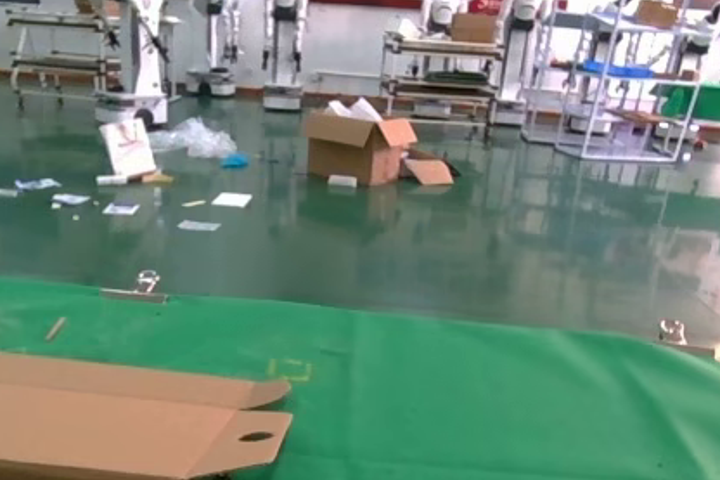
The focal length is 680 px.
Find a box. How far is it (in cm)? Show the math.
Position in the image: (357, 148)
Endpoints: (308, 146), (402, 154)
Span in pixels = sqrt((402 - 308)^2 + (154 - 146)^2) = 94 px
True span ≈ 56.8 cm
Depth = focal length * true span / span in pixels = 680 * 56.8 / 94 = 410.9 cm
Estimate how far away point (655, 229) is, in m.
3.67
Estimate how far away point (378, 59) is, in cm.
566.9
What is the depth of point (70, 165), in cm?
406.7
